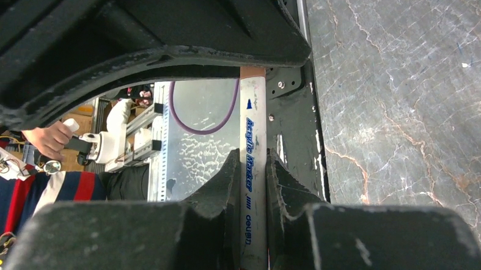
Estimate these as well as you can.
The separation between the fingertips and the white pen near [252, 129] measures 3.2 centimetres.
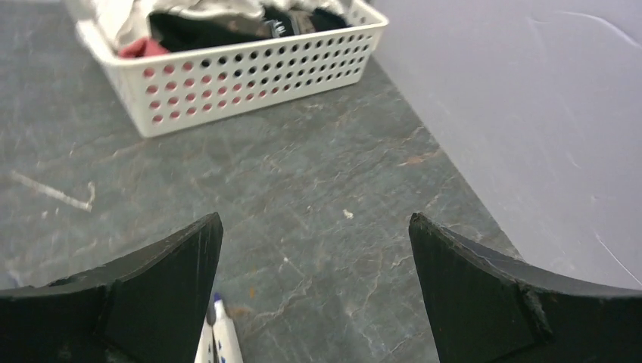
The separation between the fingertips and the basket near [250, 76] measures 20.6 centimetres.
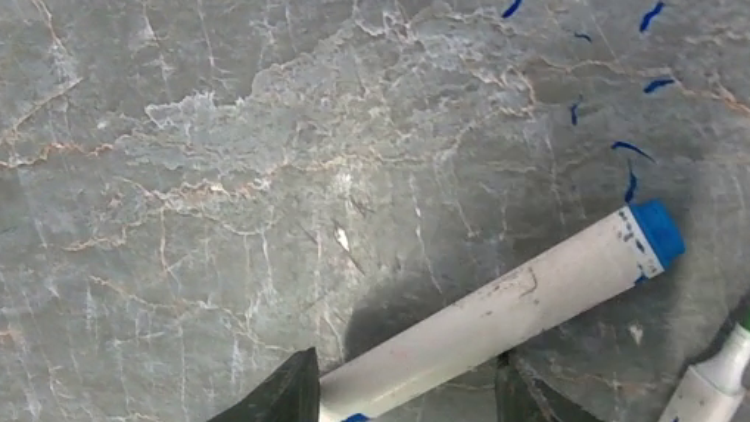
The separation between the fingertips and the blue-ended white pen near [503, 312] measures 2.6 centimetres.
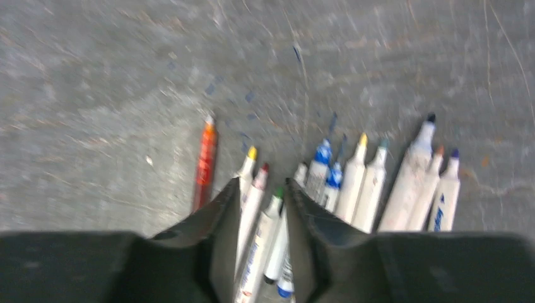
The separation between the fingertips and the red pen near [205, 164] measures 5.3 centimetres.
